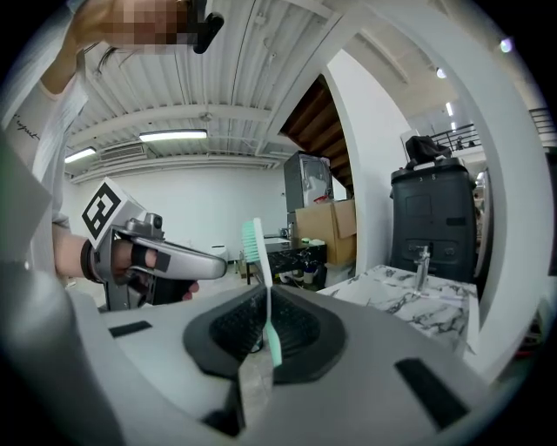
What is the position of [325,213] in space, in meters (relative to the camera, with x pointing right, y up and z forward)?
(0.392, 0.060, 0.925)

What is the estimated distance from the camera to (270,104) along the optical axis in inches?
65.70

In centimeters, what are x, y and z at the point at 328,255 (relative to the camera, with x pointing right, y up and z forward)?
(43.3, -25.7, 94.1)

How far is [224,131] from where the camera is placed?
218.6 centimetres

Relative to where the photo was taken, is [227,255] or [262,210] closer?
[227,255]

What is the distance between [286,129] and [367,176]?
1973mm

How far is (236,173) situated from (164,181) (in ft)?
5.85

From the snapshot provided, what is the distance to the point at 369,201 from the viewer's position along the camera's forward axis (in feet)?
2.68

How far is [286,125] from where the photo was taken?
83.54 inches

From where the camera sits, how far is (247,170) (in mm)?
3250

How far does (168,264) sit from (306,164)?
6.069ft

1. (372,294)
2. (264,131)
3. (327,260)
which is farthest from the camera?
(264,131)

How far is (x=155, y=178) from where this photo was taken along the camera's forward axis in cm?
249.5

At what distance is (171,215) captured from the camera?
262.7 centimetres

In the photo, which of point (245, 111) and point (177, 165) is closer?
point (245, 111)

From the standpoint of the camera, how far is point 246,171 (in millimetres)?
3245

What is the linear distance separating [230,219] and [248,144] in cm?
176.2
